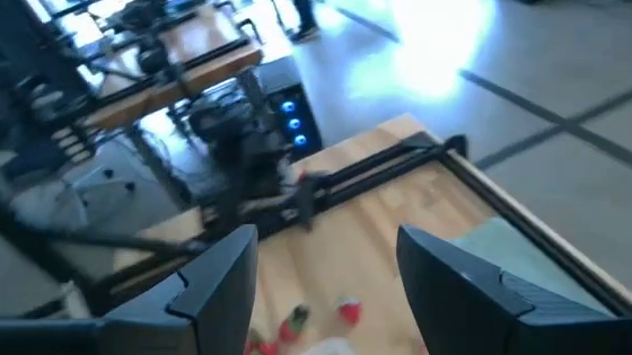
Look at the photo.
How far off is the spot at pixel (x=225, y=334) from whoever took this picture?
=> Around 7.2 centimeters
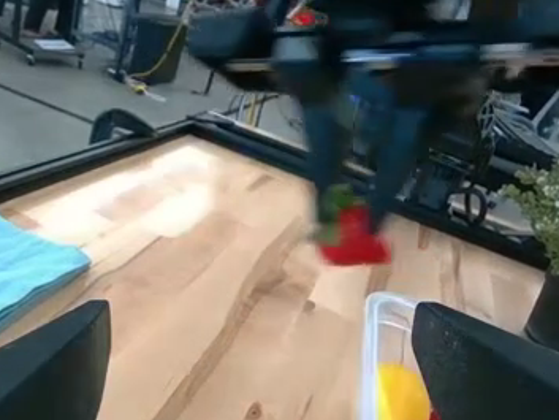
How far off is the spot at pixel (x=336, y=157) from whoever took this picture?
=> Around 24.1 centimeters
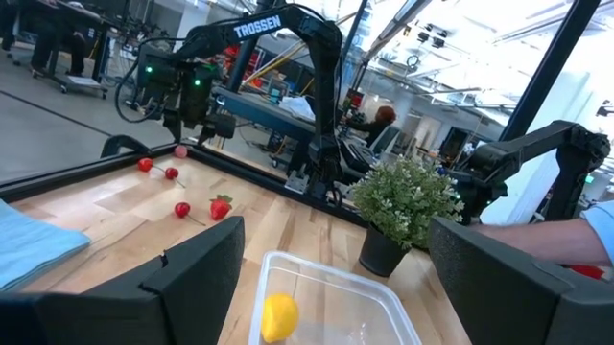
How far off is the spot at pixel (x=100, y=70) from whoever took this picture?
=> Around 361.9 centimeters
